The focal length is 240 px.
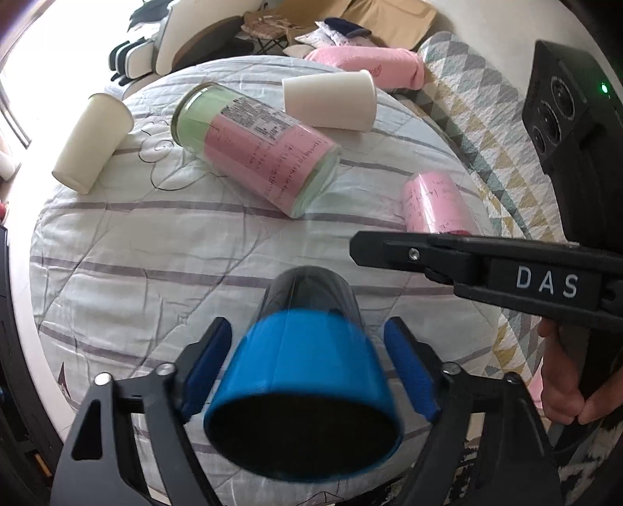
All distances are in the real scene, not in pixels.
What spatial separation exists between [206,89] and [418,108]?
44.43 inches

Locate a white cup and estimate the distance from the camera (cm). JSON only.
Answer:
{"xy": [331, 99], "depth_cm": 19.1}

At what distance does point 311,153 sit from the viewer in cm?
14.4

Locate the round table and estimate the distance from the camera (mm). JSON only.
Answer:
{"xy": [136, 253], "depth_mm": 160}

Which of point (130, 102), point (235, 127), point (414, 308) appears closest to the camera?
point (235, 127)

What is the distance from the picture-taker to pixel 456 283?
0.068m

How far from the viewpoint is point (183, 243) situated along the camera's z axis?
17.1 cm

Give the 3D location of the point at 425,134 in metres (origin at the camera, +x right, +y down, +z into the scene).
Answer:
(0.168, -0.172, 0.277)

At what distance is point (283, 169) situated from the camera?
147 mm

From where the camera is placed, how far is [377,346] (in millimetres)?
173

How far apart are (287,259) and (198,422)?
0.472 feet

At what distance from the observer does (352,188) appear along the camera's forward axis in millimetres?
216

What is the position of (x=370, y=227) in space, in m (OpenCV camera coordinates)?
(0.057, -0.025, 0.205)

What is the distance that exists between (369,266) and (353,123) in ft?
0.546

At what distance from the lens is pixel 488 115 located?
688 millimetres

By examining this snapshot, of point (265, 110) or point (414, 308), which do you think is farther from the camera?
point (414, 308)

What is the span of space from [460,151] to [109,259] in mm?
1243

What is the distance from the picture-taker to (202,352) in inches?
3.27

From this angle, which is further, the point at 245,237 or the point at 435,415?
the point at 245,237
